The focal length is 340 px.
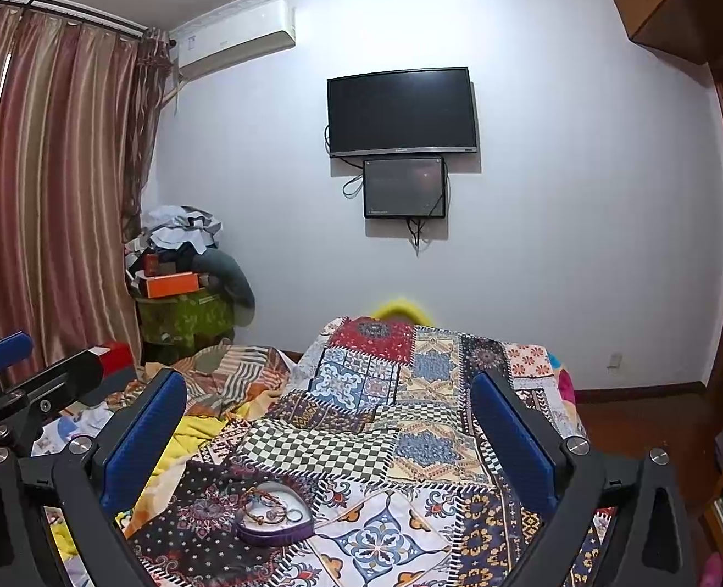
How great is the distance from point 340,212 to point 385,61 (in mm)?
860

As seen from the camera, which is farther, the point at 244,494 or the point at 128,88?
the point at 128,88

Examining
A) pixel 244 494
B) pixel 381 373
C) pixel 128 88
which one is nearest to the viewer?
pixel 244 494

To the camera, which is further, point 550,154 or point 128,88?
point 128,88

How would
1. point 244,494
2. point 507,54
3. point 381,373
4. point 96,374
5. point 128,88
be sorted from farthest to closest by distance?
1. point 128,88
2. point 507,54
3. point 381,373
4. point 244,494
5. point 96,374

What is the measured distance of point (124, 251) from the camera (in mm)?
1687

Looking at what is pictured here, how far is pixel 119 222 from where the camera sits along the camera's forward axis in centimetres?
162.6

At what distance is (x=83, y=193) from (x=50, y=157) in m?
0.312

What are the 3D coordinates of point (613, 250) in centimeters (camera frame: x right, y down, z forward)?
(130.5, -20.0, 137.7)

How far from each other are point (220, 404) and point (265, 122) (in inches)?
60.31

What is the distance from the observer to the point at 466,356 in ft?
3.033

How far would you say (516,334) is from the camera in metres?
1.618

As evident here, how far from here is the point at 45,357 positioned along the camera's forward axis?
3.795 ft

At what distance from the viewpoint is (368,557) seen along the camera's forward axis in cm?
32.9

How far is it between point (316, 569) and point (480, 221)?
1.538 metres

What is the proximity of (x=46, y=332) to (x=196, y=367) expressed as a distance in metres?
0.960

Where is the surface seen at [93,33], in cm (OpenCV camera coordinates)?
(-163.1, -163.6, 112.4)

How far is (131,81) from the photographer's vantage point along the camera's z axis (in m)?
1.537

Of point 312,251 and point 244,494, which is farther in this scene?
point 312,251

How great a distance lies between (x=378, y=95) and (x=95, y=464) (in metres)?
1.743

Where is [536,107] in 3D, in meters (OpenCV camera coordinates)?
(0.893, -0.893, 1.332)

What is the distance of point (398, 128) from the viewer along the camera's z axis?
1.482m

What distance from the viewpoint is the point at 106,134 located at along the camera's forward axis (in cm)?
145.2
